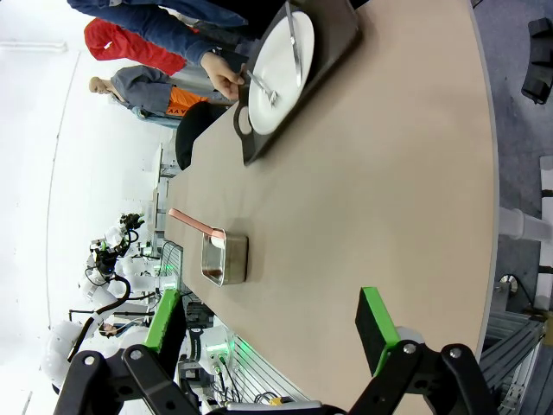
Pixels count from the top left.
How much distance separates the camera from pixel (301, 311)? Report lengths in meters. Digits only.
0.47
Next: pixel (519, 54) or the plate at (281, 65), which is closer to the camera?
plate at (281, 65)
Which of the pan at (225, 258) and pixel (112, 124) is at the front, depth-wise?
pan at (225, 258)
